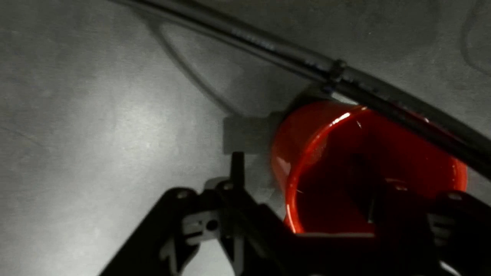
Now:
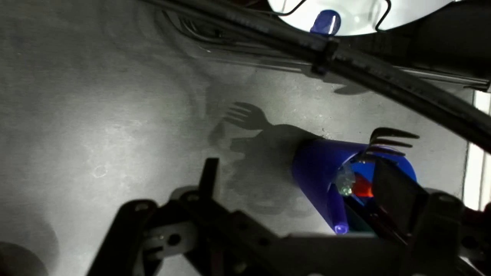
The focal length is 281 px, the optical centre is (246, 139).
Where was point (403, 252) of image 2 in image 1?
on the gripper
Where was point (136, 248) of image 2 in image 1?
on the gripper
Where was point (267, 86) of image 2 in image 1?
out of view
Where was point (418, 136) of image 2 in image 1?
out of view
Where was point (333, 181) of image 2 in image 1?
moved
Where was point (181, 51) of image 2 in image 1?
out of view
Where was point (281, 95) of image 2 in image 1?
out of view
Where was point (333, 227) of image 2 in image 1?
moved
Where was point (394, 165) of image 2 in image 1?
on the gripper
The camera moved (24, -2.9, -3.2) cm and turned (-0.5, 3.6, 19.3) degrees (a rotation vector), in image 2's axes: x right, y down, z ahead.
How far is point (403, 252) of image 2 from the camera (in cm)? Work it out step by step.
Match in image 1: it moves with the camera, so can't triangulate
Depth ≈ 7.8 cm
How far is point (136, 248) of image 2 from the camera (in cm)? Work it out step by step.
Match in image 1: it moves with the camera, so can't triangulate
Depth ≈ 8.5 cm
